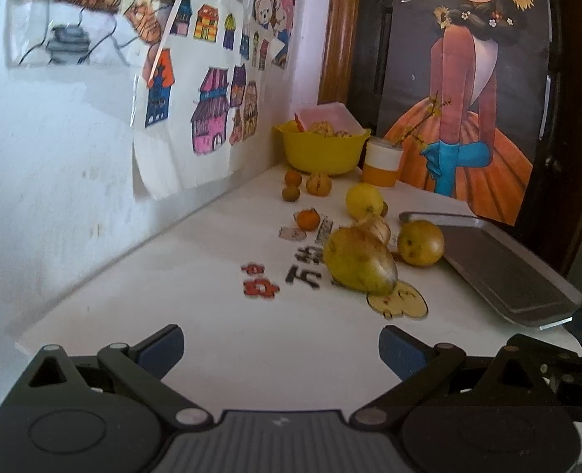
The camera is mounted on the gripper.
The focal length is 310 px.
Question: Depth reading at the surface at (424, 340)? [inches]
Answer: 8.5 inches

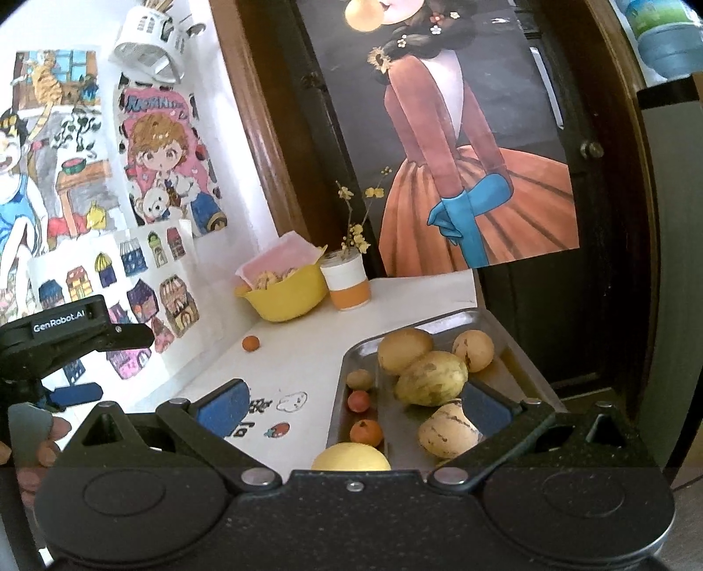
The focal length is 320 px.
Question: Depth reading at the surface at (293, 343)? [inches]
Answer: 22.2 inches

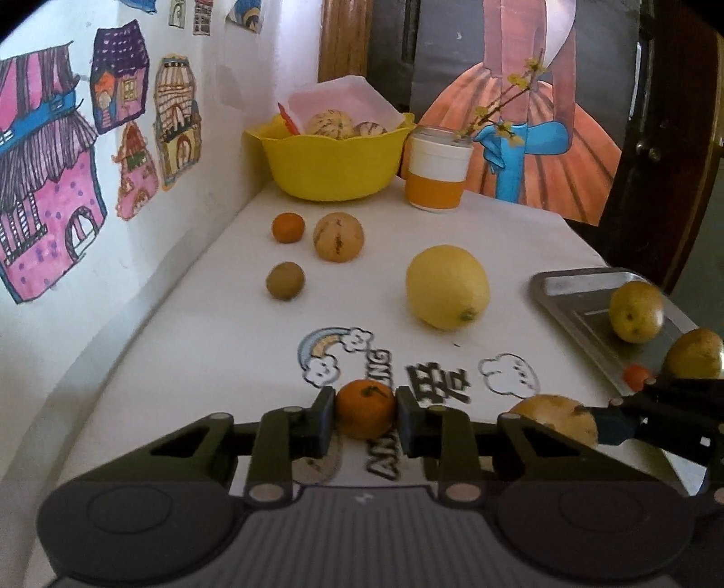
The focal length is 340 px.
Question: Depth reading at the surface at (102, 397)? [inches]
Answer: 5.8 inches

